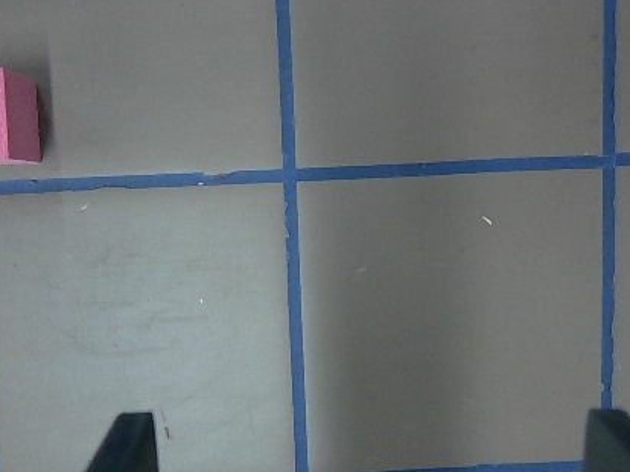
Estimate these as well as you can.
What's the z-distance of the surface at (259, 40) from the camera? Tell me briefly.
The camera is separated from the surface at (259, 40) by 0.522 metres.
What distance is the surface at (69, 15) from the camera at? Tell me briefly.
The surface at (69, 15) has a depth from the camera of 0.518 metres.
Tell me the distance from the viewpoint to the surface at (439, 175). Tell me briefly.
The surface at (439, 175) appears at a camera distance of 0.533 metres.
